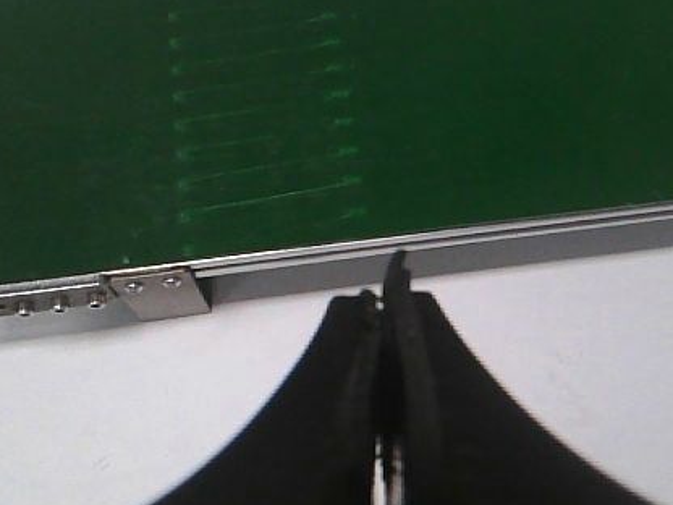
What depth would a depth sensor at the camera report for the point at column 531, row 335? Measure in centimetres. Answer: 40.2 centimeters
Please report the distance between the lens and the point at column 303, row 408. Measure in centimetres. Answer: 8.1 centimeters
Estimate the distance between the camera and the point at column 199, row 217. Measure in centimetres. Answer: 34.6 centimeters
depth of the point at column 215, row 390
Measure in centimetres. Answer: 39.4 centimeters
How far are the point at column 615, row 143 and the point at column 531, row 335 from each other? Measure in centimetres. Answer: 10.6 centimeters
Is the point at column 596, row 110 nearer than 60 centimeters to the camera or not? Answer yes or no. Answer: yes
